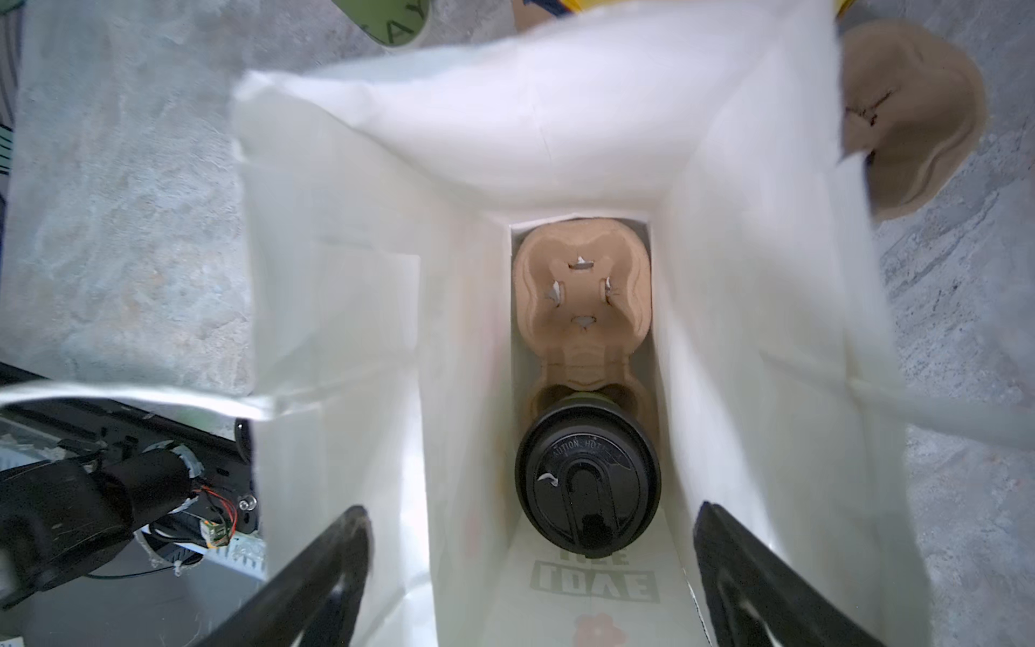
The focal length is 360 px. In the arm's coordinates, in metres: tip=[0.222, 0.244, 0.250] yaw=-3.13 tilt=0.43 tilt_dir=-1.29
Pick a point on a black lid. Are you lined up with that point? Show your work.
Black lid: pixel (587, 475)
Spot straight below the gripper: (560, 364)
Error right in the image ≈ 0.021 m
Error up in the image ≈ -0.041 m
Image right, in the arm's axes = (cos(yaw), sin(yaw)) = (cos(-3.13), sin(-3.13)) = (-1.000, -0.012)
Image up, in the arm's axes = (-sin(yaw), cos(yaw)) = (0.012, -1.000)
Move = error right * image right + error up * image up = 0.021 * (-1.000, -0.012) + (-0.041) * (0.012, -1.000) = (-0.021, 0.041) m
New position = tip + move = (0.222, 0.244) + (-0.021, 0.041) = (0.201, 0.285) m
Length of the move = sqrt((-0.021)^2 + 0.041^2) = 0.046 m
Lined up (within 0.02 m)? 0.046 >= 0.02, so no
